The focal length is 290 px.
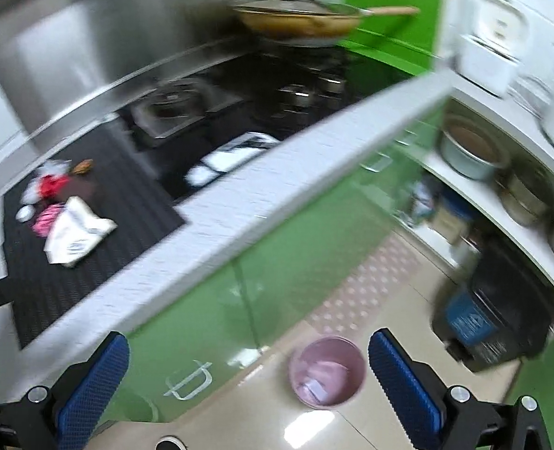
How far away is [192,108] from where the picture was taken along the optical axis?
520 mm

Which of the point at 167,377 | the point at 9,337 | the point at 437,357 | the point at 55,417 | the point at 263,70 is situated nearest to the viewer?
the point at 55,417

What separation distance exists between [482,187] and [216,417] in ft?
4.291

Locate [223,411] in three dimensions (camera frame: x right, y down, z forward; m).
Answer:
(-0.176, 0.647, 0.844)

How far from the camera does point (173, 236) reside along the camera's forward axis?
0.350 metres

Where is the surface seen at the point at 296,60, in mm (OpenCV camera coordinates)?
(62, -437, 676)

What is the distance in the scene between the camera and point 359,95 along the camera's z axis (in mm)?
570

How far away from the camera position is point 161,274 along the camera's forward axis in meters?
0.317

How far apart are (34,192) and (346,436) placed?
1.125 m

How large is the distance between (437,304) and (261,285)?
0.940m

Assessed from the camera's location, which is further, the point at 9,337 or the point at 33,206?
the point at 33,206

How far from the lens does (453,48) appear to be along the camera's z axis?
70.9 cm

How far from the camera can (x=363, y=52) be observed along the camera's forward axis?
2.529 feet

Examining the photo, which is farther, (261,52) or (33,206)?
(261,52)

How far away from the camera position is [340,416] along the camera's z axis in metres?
0.829

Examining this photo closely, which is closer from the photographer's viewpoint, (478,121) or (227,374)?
(227,374)

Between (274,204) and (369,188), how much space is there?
0.338 m

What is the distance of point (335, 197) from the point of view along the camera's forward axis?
0.519 meters

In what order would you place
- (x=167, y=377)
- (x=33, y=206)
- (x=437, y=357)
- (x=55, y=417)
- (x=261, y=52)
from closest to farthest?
(x=55, y=417) < (x=33, y=206) < (x=167, y=377) < (x=261, y=52) < (x=437, y=357)

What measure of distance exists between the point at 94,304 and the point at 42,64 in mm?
562

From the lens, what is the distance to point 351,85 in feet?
1.971

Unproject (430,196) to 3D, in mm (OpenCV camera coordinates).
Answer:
(655, -134, 1105)

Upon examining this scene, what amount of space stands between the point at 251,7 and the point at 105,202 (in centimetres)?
52.9
